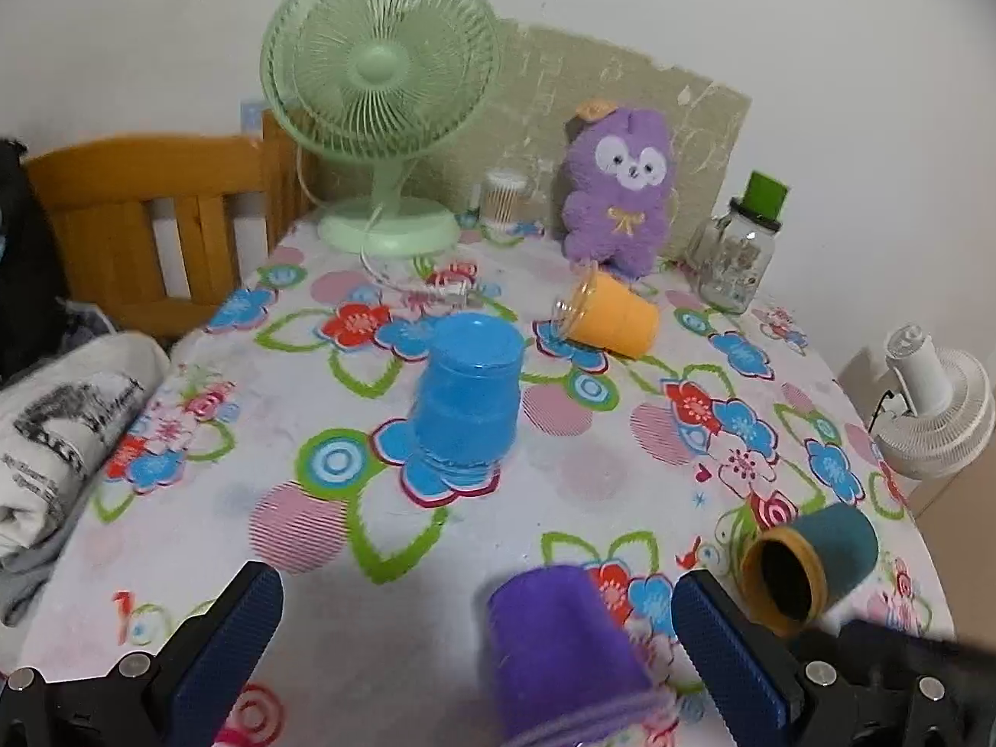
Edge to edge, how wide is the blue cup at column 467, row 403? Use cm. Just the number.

5.9

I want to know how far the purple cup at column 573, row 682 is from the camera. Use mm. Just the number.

148

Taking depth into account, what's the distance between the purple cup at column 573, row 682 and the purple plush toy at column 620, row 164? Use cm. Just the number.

54.0

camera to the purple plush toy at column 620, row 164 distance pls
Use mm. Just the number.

476

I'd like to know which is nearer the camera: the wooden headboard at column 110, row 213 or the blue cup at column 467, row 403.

blue cup

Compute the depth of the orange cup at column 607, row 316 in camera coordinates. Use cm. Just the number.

37.2

